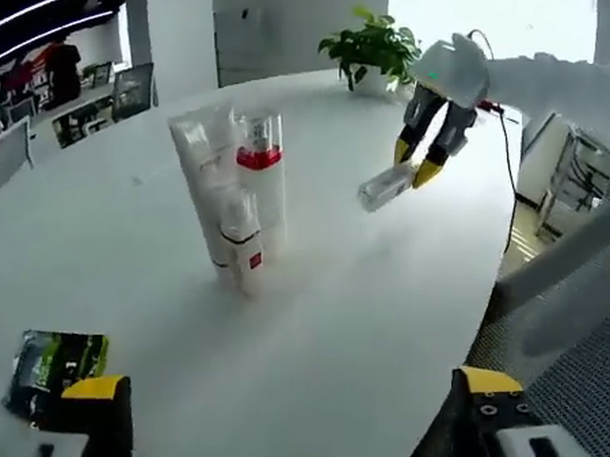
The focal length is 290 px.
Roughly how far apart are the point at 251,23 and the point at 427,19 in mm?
1938

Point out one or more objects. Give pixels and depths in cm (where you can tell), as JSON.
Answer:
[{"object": "dark sachet", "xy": [54, 365]}, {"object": "white tube", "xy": [205, 176], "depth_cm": 21.6}, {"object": "shorter white bottle", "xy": [240, 240], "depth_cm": 23.5}, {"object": "red-banded bottle", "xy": [262, 176], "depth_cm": 26.2}, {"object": "white tabletop", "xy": [262, 380], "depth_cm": 21.9}]

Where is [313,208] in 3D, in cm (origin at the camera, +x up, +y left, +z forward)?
(2.9, -1.3, 40.8)

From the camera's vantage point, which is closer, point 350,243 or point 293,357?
point 293,357

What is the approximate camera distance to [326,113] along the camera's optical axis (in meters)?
0.775

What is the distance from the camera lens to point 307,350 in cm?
24.2

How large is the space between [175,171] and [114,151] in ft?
0.997

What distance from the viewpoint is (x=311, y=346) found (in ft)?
0.806

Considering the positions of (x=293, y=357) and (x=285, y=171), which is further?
(x=285, y=171)

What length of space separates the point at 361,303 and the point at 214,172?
18.9 centimetres

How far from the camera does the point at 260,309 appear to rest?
27.6 centimetres

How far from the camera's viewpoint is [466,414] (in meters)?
0.067

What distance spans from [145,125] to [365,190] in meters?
0.787

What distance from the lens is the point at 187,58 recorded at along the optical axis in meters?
2.331

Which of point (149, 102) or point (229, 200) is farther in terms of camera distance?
point (149, 102)

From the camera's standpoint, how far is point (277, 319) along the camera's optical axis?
26.8 cm

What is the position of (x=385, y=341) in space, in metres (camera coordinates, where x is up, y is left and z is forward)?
(-0.105, -0.077, 0.249)

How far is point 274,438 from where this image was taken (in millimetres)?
179
